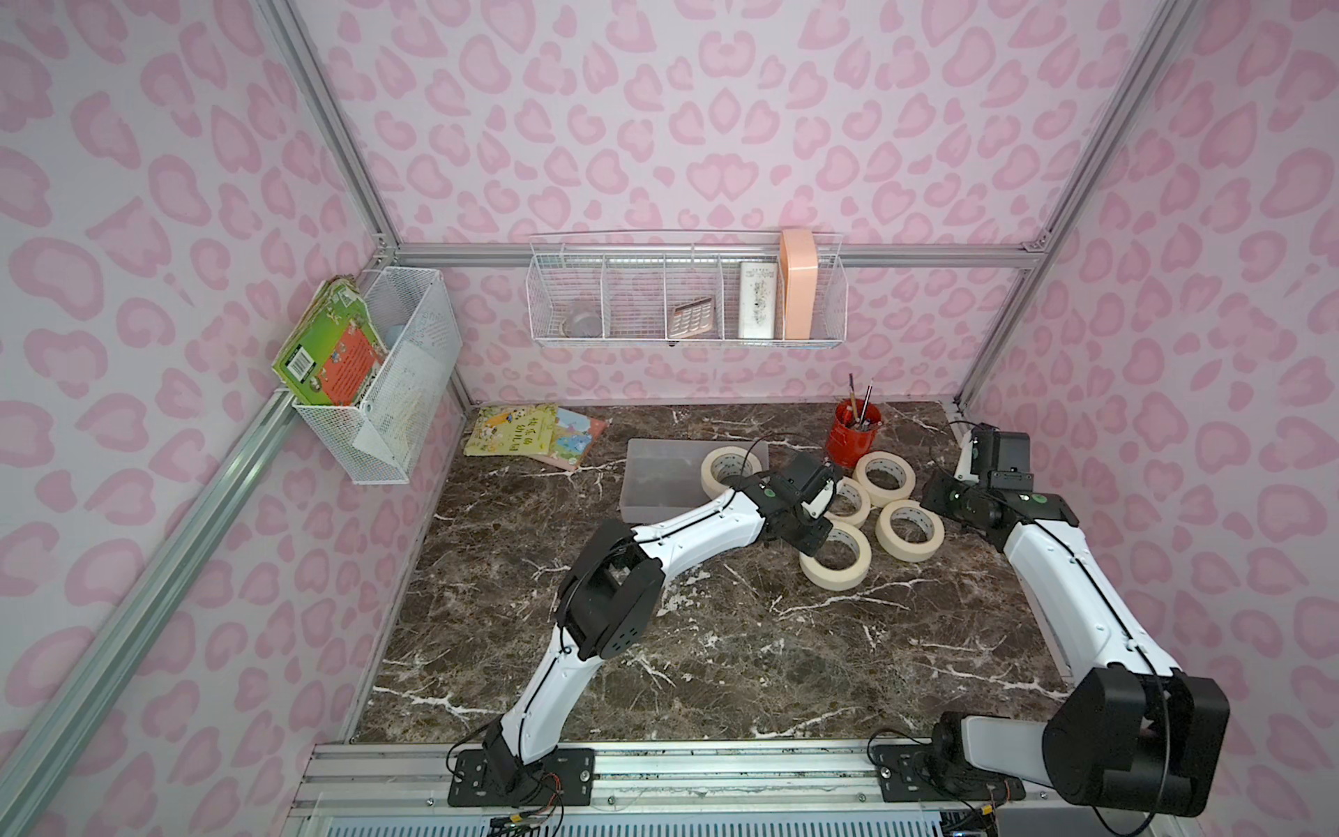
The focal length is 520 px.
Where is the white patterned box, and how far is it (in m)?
(757, 281), 0.939 m
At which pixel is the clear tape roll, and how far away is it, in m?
(583, 318), 0.951 m
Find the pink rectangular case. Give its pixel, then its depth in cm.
(798, 248), 83.1 cm
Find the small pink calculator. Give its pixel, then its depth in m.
(687, 318), 0.968 m
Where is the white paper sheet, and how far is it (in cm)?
(405, 374), 87.8 cm
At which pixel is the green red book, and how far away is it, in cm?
(330, 353), 73.2 cm
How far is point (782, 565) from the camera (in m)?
0.971
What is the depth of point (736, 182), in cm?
90.2
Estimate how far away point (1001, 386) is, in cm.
115.3
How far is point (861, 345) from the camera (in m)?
1.158
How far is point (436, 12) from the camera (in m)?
0.722
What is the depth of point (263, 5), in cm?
68.1
